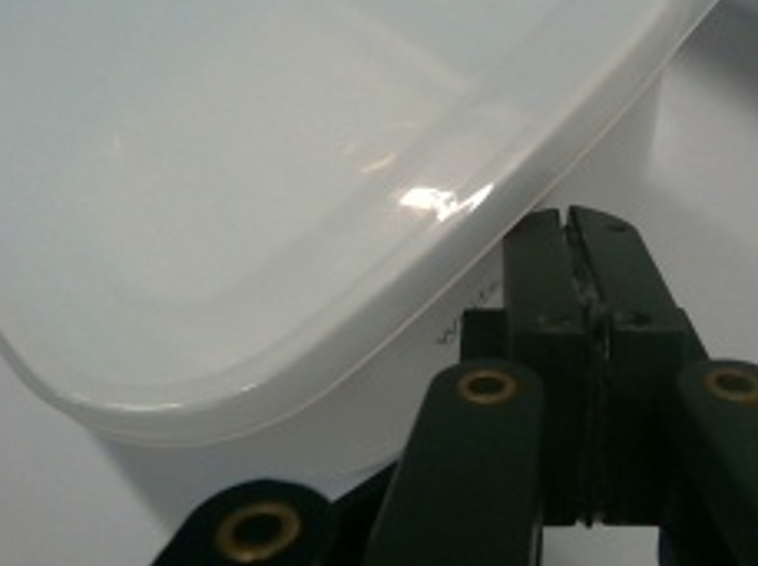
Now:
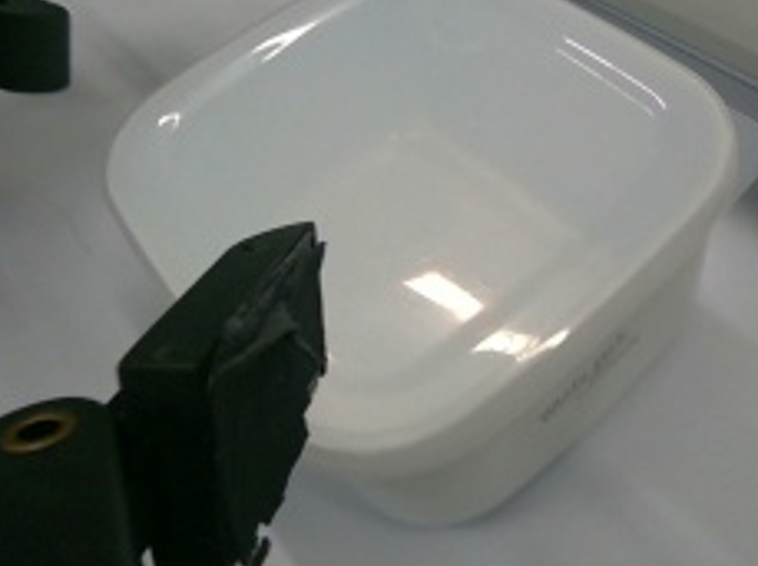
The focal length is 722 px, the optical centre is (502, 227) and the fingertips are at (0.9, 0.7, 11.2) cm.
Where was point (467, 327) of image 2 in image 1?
[326, 214]
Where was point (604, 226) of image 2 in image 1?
[509, 75]
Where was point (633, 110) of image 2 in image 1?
out of view
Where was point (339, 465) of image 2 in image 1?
[124, 430]
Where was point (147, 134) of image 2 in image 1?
out of view
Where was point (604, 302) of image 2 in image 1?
[507, 178]
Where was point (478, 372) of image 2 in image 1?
[334, 279]
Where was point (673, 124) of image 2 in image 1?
out of view
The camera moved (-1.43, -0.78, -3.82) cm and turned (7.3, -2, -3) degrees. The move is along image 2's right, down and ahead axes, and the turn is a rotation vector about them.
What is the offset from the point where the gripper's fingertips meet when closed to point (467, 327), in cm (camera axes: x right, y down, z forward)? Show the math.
Same point in image 1: (326, 214)
Lens distortion: small
Without the rotation = (326, 214) rotated by (-7.3, 2, 3) degrees = (350, 297)
Shift in x = 350 - 467 = -117 px
Pixels from centre = 350 - 502 = -152 px
Depth = (focal length × move right - pixels from centre × move ahead) / shift = (722 × (-1.43) - (-152) × (-3.82)) / (-117) = (-1032.46 - 580.64) / (-117) = -1613.1 / (-117) = 13.8 cm
Right of the camera = (x - centre x) × depth / focal length = (467 - 502) × 13.8 / 722 = -0.7 cm
Down from the camera = (y - centre y) × depth / focal length = (327 - 227) × 13.8 / 722 = 1.9 cm
Offset = (right, down, depth) - fingertips = (-0.7, 1.9, 13.8) - (0.9, 0.7, 11.2) = (-1.6, 1.2, 2.6) cm
If I closed now, would that point be between the fingertips? no
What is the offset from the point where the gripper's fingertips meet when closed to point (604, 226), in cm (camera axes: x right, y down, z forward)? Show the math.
Same point in image 1: (509, 75)
Lens distortion: small
Without the rotation = (509, 75) rotated by (-7.3, 2, 3) degrees = (539, 170)
Shift in x = 539 - 604 = -65 px
Pixels from centre = 539 - 502 = 37 px
Depth = (focal length × move right - pixels from centre × move ahead) / shift = (722 × (-1.43) - 37 × (-3.82)) / (-65) = (-1032.46 - (-141.34)) / (-65) = -891.12 / (-65) = 13.7 cm
Right of the camera = (x - centre x) × depth / focal length = (604 - 502) × 13.7 / 722 = 1.9 cm
Down from the camera = (y - centre y) × depth / focal length = (226 - 227) × 13.7 / 722 = 0.0 cm
Offset = (right, down, depth) - fingertips = (1.9, 0.0, 13.7) - (0.9, 0.7, 11.2) = (1.0, -0.7, 2.5) cm
If I closed now, would that point be between the fingertips? no
